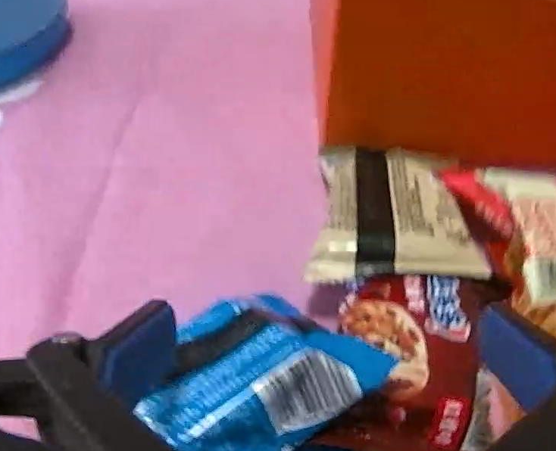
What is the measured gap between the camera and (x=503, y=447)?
0.066 metres

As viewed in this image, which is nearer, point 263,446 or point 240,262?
point 263,446

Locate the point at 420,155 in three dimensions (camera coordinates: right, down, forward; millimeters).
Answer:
(68, -33, 262)

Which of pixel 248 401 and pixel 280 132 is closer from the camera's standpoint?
pixel 248 401

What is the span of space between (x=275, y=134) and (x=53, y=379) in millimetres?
231

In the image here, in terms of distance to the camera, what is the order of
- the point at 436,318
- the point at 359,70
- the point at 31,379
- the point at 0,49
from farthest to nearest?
1. the point at 0,49
2. the point at 359,70
3. the point at 436,318
4. the point at 31,379

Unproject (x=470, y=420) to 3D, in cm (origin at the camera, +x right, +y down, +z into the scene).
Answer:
(6.1, 6.4, 16.7)

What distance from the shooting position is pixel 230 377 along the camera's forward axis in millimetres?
163

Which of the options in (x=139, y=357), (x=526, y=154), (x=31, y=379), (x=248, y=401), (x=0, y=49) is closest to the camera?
(x=31, y=379)

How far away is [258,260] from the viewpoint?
24.3 centimetres

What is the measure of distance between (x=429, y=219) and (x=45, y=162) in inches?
7.70

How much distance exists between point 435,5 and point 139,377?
0.565ft

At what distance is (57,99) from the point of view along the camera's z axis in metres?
0.318

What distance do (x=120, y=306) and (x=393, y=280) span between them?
0.360ft

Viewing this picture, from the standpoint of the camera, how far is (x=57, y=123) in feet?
0.993

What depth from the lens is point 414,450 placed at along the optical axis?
16.3cm

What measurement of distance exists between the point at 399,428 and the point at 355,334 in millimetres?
36

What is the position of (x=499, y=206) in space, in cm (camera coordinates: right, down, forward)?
(9.4, -0.7, 22.6)

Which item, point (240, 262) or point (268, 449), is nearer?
point (268, 449)

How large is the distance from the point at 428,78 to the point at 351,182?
2.25 inches

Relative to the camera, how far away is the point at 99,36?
1.205 feet

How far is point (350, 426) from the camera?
17.0 cm

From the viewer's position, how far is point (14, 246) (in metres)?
0.243
